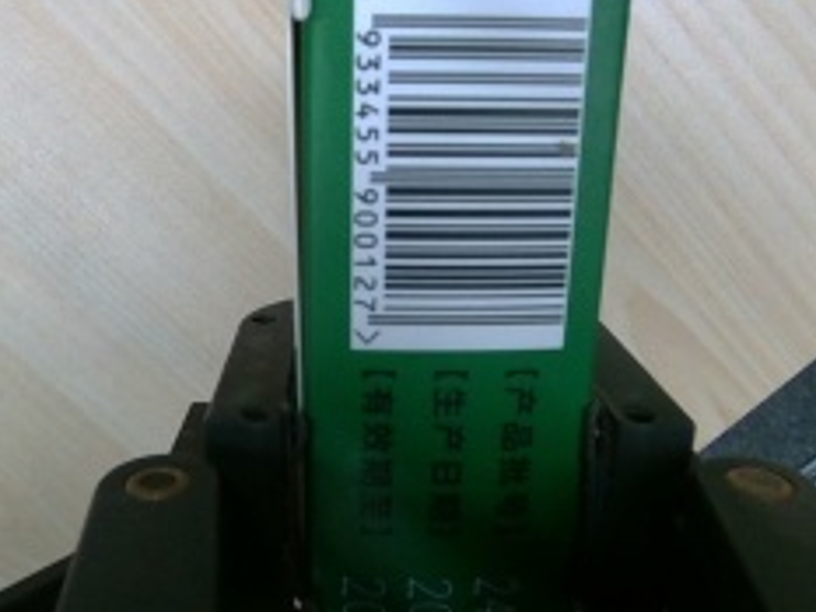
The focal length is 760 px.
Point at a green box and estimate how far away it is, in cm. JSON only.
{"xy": [457, 40], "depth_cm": 6.6}
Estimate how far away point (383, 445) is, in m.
0.078
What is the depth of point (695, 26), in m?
0.205
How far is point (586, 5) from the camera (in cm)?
6.6
